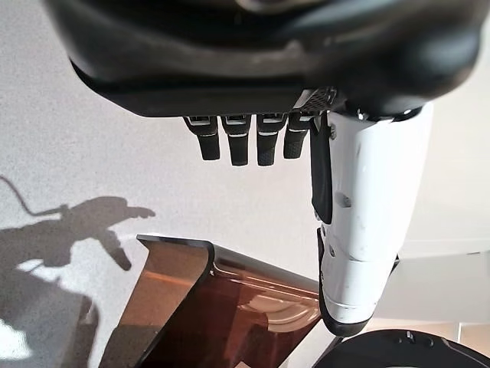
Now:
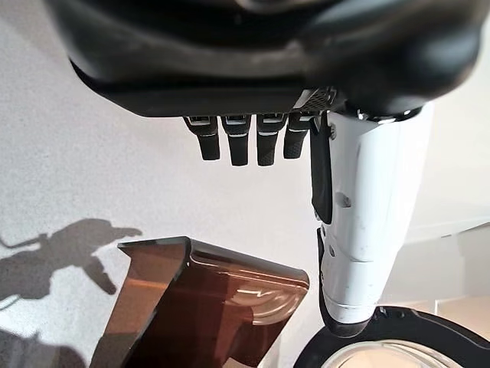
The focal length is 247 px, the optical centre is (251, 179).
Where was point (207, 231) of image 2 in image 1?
[225, 227]
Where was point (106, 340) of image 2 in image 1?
[120, 331]
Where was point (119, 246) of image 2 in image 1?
[138, 238]
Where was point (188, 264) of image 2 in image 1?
[212, 272]
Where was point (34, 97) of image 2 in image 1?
[64, 82]
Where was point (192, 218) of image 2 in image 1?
[211, 214]
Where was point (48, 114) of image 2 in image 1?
[77, 99]
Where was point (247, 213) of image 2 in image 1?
[266, 212]
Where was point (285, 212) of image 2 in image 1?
[305, 214]
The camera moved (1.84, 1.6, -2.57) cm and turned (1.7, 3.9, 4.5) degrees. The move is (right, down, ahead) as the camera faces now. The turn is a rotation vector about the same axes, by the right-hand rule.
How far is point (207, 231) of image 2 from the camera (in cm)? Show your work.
In image 1: (225, 227)
Lens distortion: small
Without the rotation = (225, 227) rotated by (-1.7, -3.9, -4.5) degrees = (212, 238)
Shift in y = 238 - 231 = 7 px, too small to triangulate
Estimated depth: about 74.3 cm
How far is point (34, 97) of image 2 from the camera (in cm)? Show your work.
In image 1: (64, 82)
Lens distortion: small
Without the rotation = (64, 82) rotated by (-1.7, -3.9, -4.5) degrees = (31, 101)
Shift in y = 101 - 97 = 4 px, too small to triangulate
Estimated depth: about 53.8 cm
